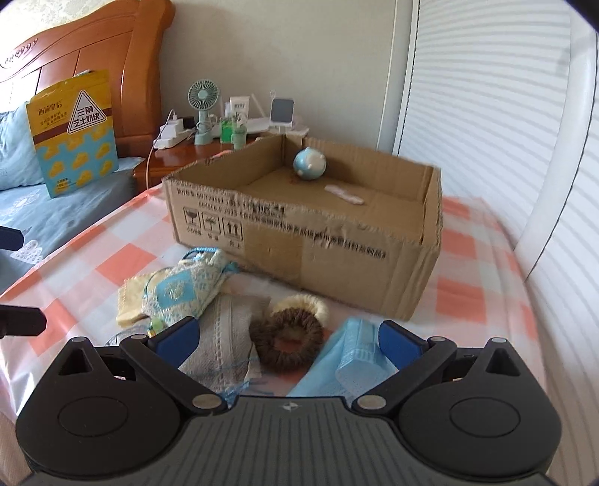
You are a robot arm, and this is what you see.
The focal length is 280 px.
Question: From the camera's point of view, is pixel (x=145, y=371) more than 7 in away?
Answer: No.

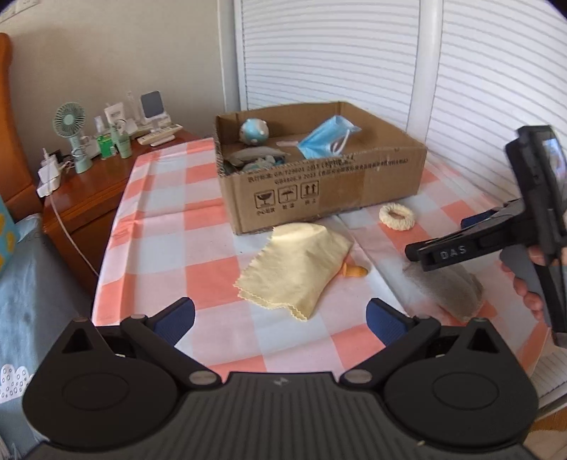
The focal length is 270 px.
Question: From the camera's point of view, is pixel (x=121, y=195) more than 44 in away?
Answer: No.

